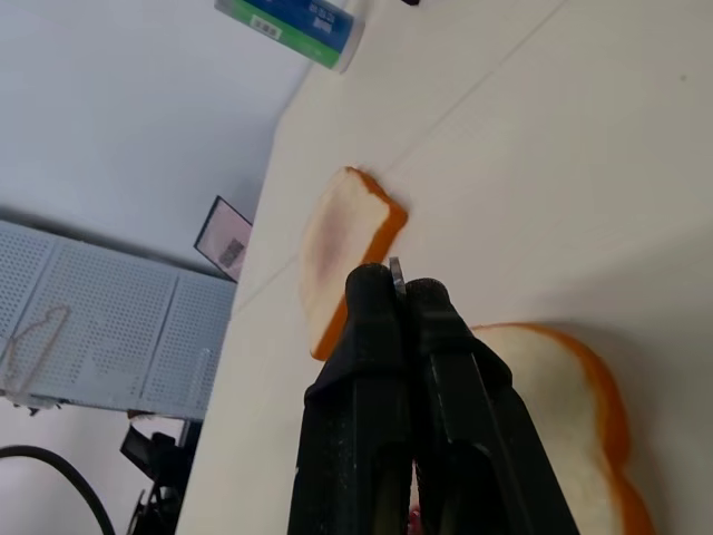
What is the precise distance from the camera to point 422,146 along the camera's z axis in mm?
258

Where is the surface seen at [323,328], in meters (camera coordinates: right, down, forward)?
(-0.018, 0.038, 0.277)

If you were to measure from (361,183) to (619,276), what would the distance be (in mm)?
196

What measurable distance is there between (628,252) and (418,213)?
12.6cm

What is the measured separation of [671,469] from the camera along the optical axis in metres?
0.10

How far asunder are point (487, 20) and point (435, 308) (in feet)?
0.71

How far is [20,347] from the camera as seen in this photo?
4.192 feet

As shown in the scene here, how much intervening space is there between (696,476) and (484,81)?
7.31 inches

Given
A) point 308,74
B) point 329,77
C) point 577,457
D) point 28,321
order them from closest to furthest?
point 577,457
point 329,77
point 308,74
point 28,321

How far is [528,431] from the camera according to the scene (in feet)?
0.20

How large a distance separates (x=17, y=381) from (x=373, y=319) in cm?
156.5

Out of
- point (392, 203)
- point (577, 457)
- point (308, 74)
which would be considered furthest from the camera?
point (308, 74)

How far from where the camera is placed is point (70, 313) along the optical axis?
1.35 m

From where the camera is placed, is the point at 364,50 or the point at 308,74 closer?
the point at 364,50

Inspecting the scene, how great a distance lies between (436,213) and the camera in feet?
0.73

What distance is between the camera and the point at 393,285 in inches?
3.68

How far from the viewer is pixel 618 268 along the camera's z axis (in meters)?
0.12

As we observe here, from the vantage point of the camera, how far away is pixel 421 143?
261mm

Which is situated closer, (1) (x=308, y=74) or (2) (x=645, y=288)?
(2) (x=645, y=288)

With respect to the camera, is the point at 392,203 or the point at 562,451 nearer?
the point at 562,451

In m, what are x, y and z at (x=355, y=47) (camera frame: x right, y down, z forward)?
(0.005, -0.238, 0.471)

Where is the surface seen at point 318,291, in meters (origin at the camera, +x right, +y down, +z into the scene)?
(-0.023, 0.016, 0.308)
